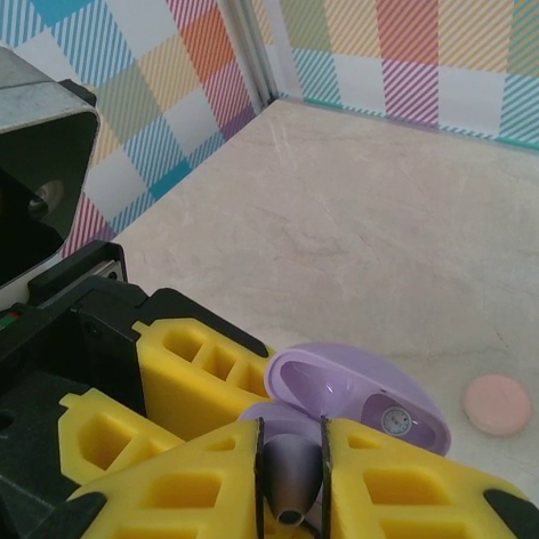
(1) Can you estimate how wide the pale pink round disc @ (497, 404) actually is? [m] Leave out the unit.
Solution: 0.050
